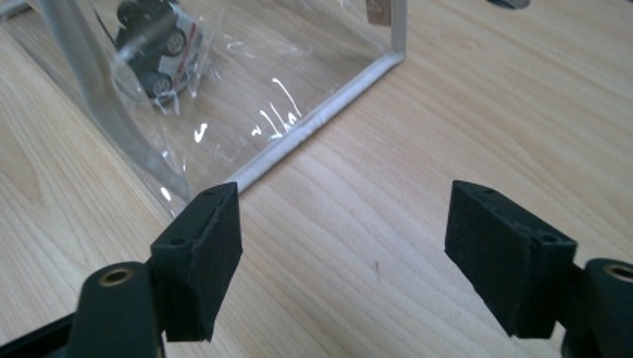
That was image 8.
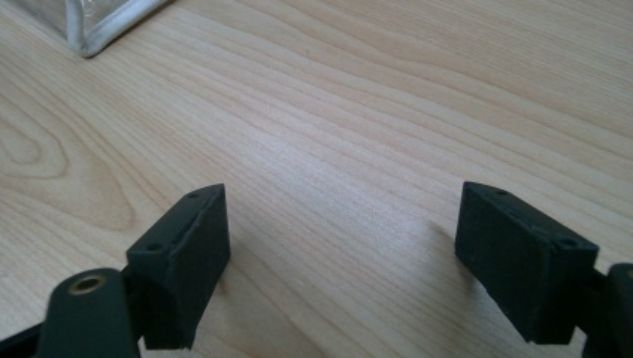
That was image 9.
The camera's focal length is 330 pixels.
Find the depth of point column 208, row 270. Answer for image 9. around 7.4 cm
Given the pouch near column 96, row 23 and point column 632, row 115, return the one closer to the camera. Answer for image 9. point column 632, row 115
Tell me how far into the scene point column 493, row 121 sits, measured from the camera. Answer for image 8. around 22.4 cm
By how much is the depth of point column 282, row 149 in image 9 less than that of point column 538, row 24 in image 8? 15.7 cm
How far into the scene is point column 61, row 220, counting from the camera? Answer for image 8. around 17.4 cm
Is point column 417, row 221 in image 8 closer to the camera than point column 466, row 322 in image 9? nope
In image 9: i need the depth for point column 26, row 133 around 12.9 cm
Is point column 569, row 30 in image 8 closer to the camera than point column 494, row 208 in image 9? nope
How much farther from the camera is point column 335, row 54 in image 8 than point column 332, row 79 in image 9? 10.5 cm
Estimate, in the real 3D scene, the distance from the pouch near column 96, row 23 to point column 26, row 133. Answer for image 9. around 7.0 cm
